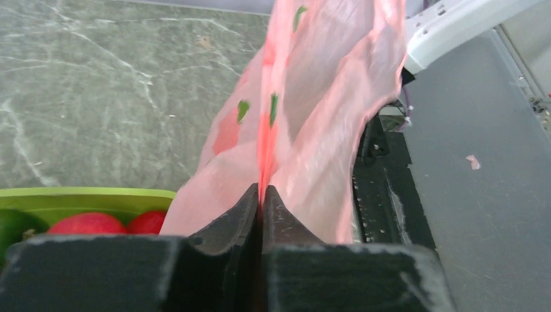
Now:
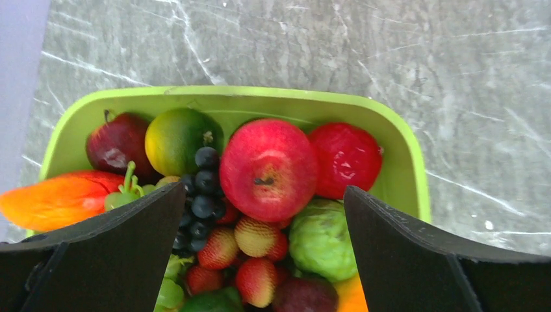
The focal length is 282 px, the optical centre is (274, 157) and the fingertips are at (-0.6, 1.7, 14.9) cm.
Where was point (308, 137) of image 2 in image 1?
[124, 224]
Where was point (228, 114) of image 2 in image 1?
[54, 211]
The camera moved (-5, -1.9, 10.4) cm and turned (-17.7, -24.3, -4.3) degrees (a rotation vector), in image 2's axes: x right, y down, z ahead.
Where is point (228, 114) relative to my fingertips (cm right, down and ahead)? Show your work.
Match in image 1: (54, 211)
Lens distortion: small, but the shift is too small to rely on once the turn is undone
Depth ~ 29.3 cm
Right of the camera = (x - centre x) * depth / focal length = (228 - 274) * 29.3 / 282 = -4.8 cm
Down from the camera = (y - centre y) * depth / focal length = (114 - 157) * 29.3 / 282 = -4.5 cm
From the fingertips = (right, down, depth) - fingertips = (-4.8, -4.5, 29.3) - (-0.6, 1.7, 14.9) = (-4.2, -6.2, 14.4) cm
Between the fingers? no
